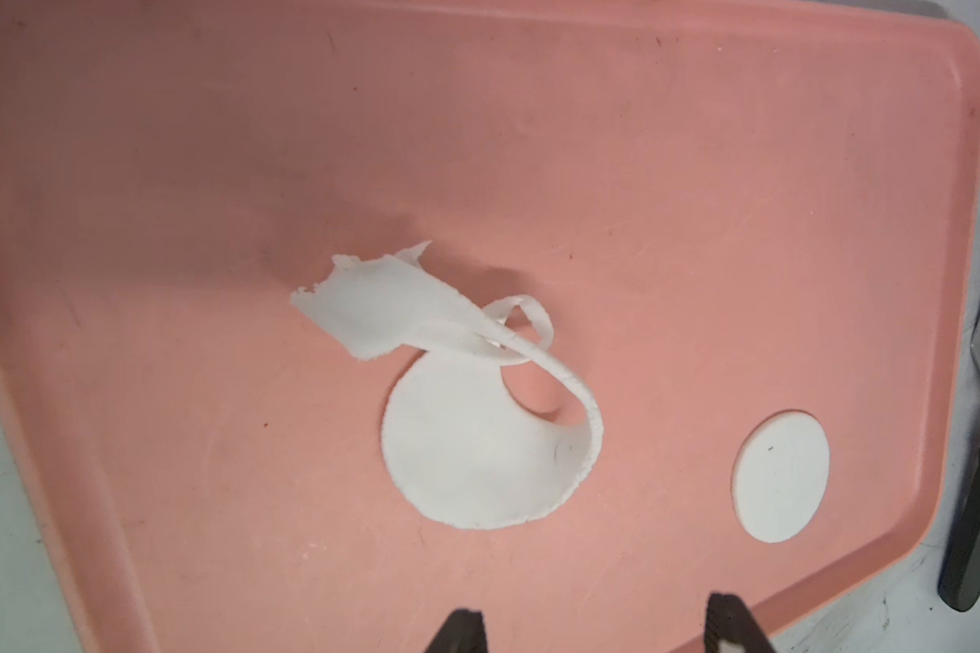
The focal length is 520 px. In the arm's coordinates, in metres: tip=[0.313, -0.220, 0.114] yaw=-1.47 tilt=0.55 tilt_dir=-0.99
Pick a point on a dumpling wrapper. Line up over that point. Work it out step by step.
Dumpling wrapper: at (487, 467)
Spot straight below the gripper: (431, 434)
Gap right in the image ≈ 0.019 m
Gap up in the image ≈ -0.015 m
Image right, in the arm's axes = (cos(yaw), sin(yaw)) = (cos(-1.47), sin(-1.47)) = (0.101, -0.995)
Image up, in the arm's axes = (-sin(yaw), cos(yaw)) = (0.995, 0.101)
Move = gap right × image right + gap up × image up = 0.019 × (0.101, -0.995) + (-0.015) × (0.995, 0.101) = (-0.013, -0.020) m
New position = tip + move = (0.313, -0.220) + (-0.013, -0.020) = (0.300, -0.240) m
Distance to move = √((-0.013)² + (-0.020)²) = 0.024 m
Already lined up (within 0.02 m)? 0.024 ≥ 0.02, so no
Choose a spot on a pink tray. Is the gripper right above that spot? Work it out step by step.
Pink tray: at (183, 113)
Spot straight below the gripper: (431, 434)
Gap right in the image ≈ -0.056 m
Gap up in the image ≈ 0.092 m
Image right, in the arm's axes = (cos(yaw), sin(yaw)) = (cos(-1.47), sin(-1.47)) = (0.101, -0.995)
Image up, in the arm's axes = (-sin(yaw), cos(yaw)) = (0.995, 0.101)
Move = gap right × image right + gap up × image up = -0.056 × (0.101, -0.995) + 0.092 × (0.995, 0.101) = (0.086, 0.065) m
New position = tip + move = (0.313, -0.220) + (0.086, 0.065) = (0.399, -0.155) m
Distance to move = √(0.086² + 0.065²) = 0.108 m
Lined up (within 0.02 m)? 0.108 ≥ 0.02, so no
